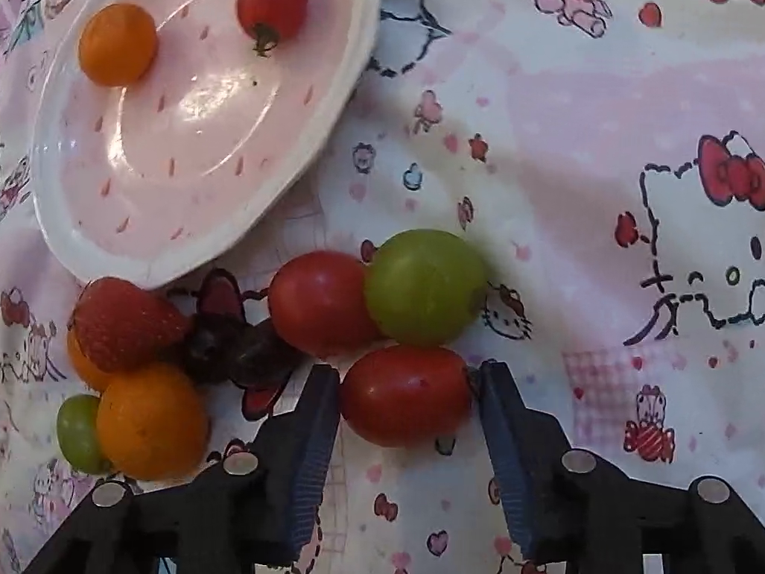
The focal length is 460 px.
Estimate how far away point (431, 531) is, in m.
0.114
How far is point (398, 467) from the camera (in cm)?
12.4
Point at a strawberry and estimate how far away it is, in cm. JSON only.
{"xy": [124, 324], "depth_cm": 12.5}
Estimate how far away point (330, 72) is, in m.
0.151
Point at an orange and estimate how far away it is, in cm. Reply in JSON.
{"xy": [153, 421], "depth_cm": 12.3}
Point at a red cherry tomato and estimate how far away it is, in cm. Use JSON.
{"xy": [407, 395], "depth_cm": 11.5}
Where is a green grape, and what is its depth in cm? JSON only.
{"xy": [425, 298], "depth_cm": 11.7}
